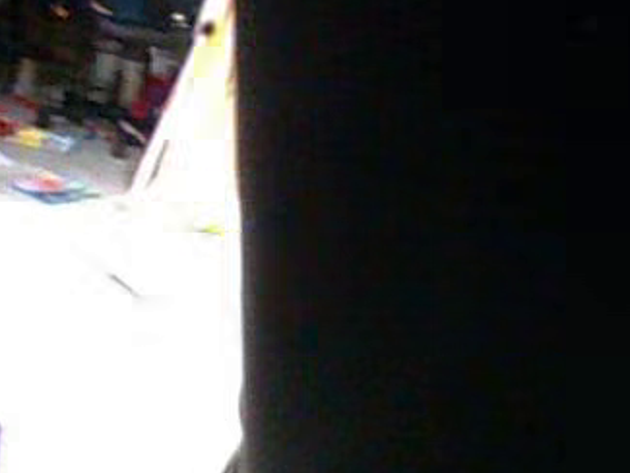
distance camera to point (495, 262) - 5.9 cm
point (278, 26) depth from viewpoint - 6.0 cm
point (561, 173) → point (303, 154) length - 1.9 cm
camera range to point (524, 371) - 5.9 cm
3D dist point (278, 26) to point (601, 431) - 3.9 cm
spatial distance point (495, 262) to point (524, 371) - 0.9 cm
